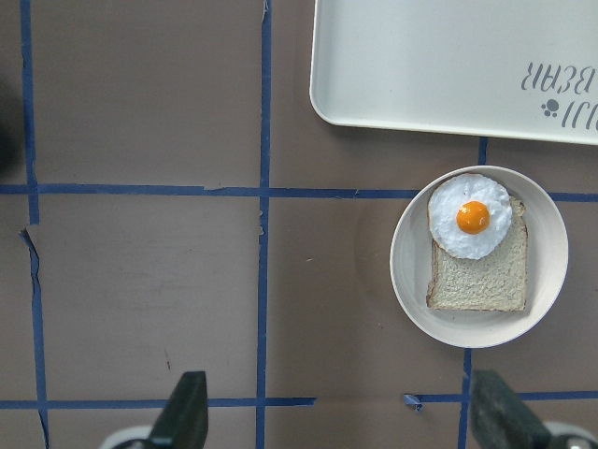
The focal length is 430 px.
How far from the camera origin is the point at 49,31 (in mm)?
434

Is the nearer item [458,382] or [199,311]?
[199,311]

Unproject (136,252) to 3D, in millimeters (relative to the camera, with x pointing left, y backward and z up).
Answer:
(176, -464, -28)

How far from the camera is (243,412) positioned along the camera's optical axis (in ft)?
1.615

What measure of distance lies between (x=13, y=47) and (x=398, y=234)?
43.5 cm

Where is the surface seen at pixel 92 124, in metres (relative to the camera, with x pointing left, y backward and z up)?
(0.216, -0.447, 0.105)

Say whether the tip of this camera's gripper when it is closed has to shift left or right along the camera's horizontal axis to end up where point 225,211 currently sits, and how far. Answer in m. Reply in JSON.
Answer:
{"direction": "left", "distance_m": 0.094}

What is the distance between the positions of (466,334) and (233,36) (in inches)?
16.07

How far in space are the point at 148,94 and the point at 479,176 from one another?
14.06 inches

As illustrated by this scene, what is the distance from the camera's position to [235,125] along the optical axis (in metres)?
0.458

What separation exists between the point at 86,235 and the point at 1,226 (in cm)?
8.7

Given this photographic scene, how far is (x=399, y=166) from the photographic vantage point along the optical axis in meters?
0.474

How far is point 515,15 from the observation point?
1.524ft

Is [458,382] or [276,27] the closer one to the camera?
[276,27]

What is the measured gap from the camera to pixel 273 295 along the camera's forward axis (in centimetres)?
48.0

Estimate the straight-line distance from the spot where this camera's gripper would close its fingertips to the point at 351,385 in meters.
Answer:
0.363

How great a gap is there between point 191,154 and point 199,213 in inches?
2.47

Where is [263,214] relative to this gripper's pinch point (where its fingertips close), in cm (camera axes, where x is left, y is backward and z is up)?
(5.3, -31.0, 7.0)

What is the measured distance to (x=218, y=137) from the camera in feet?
1.501

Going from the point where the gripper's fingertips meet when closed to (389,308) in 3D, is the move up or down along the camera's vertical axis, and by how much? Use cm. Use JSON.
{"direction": "down", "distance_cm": 3.5}

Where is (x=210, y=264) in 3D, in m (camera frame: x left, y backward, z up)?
(0.099, -0.471, -0.041)

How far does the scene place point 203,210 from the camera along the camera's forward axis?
46.4 centimetres

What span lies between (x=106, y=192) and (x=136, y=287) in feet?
0.348

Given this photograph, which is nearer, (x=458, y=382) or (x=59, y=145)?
(x=59, y=145)

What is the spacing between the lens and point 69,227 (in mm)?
456
